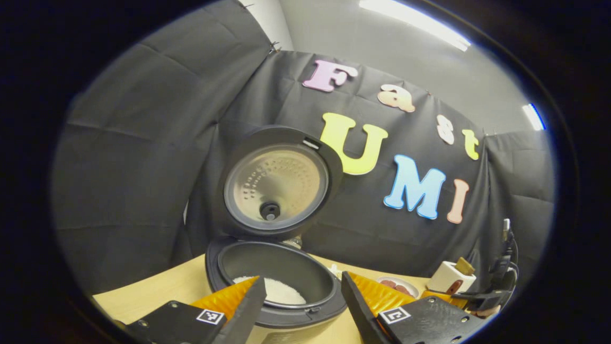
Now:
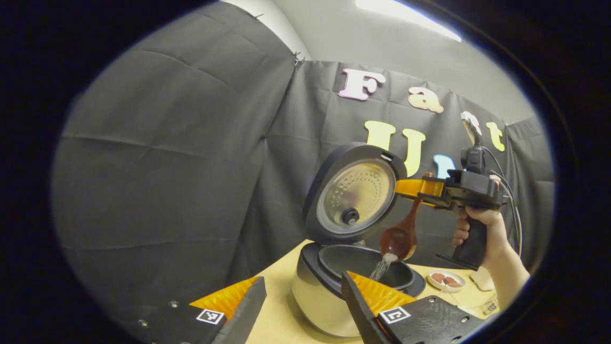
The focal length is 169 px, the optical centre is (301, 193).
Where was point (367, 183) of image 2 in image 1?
[289, 174]
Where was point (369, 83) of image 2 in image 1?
[339, 76]
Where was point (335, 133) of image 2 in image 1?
[289, 122]
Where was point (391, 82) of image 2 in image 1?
[363, 77]
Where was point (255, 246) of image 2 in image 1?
[198, 235]
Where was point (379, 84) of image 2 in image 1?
[349, 78]
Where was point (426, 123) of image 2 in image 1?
[392, 122]
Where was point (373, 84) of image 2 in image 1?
[343, 77]
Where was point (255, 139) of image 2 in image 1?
[204, 124]
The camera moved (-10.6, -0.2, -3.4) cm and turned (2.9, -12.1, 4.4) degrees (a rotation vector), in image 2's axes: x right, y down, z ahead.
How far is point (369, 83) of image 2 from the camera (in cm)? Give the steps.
In image 1: (339, 76)
Lens distortion: too large to triangulate
Depth by eye ≈ 86.4 cm
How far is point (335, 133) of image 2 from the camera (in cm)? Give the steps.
In image 1: (289, 122)
Lens distortion: too large to triangulate
Depth by eye ≈ 87.9 cm
